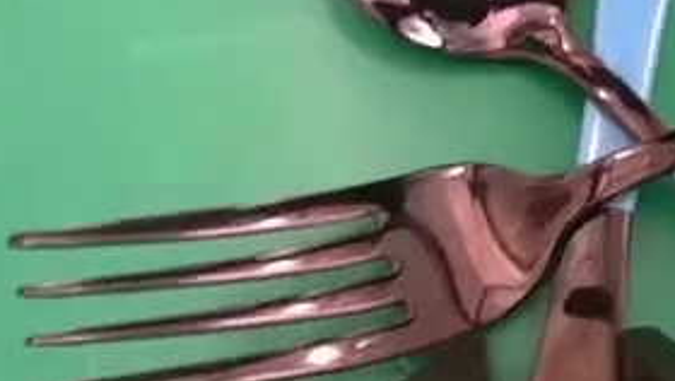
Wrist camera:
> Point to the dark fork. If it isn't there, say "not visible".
(464, 242)
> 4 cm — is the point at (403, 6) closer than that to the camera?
nope
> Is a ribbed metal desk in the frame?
nope
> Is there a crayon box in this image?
nope
